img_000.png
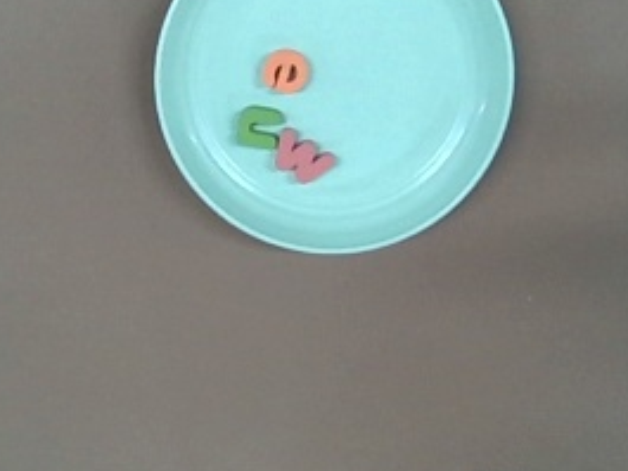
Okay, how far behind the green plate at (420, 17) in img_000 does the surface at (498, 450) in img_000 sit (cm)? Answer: 9.5 centimeters.
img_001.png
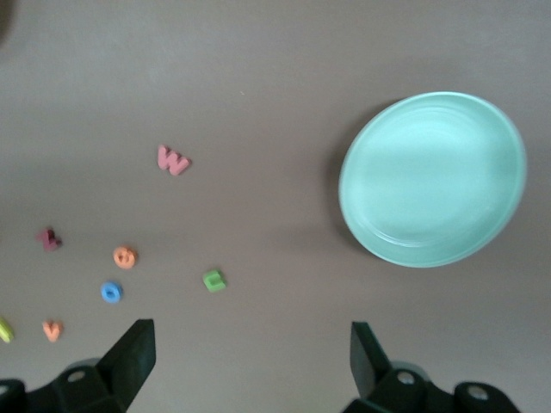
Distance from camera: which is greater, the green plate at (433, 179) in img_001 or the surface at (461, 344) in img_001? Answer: The surface at (461, 344) in img_001.
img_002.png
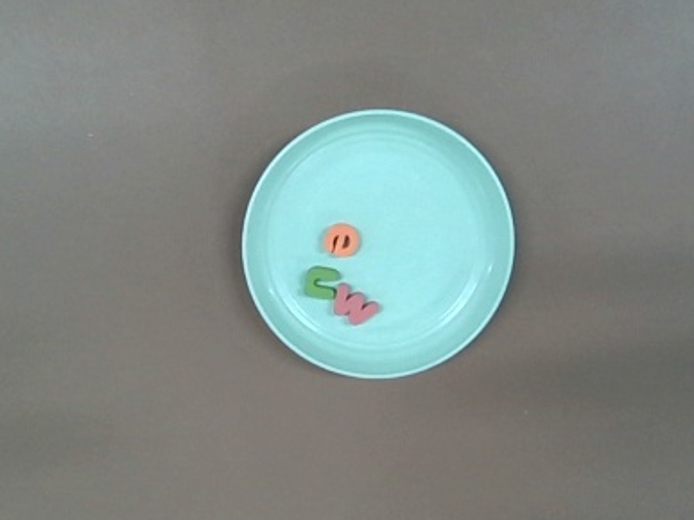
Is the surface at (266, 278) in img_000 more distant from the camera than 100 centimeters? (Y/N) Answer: N.
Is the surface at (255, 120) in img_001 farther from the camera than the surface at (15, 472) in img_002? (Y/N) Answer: N.
